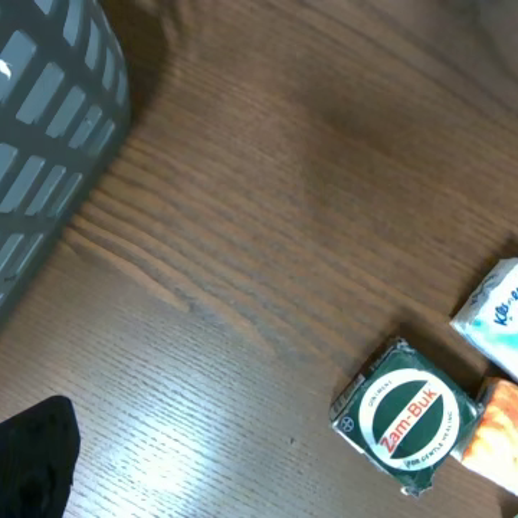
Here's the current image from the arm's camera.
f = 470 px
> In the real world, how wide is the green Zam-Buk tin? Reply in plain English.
Measured across, the green Zam-Buk tin comes to 0.065m.
